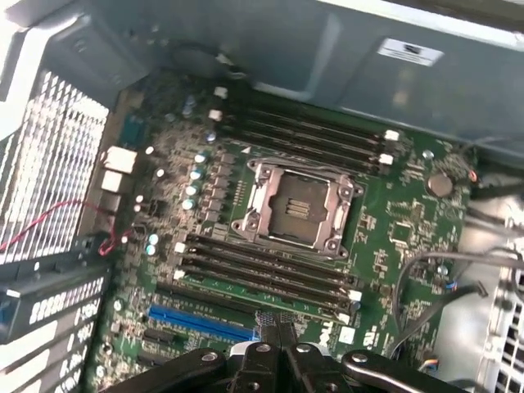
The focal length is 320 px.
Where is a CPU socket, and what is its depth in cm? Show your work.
Pixel: (299, 205)
Opposite edges: (250, 197), (345, 219)
Apparent size = √((345 - 250)² + (219 - 197)²) = 98 px
Real size ≈ 8.4 cm
Depth = focal length × real size / apparent size = 320 × 8.4 / 98 = 27.4 cm
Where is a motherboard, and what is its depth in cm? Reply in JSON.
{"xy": [277, 205], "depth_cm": 28.0}
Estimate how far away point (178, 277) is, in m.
0.257
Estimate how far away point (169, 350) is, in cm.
27.9
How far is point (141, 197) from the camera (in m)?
0.272
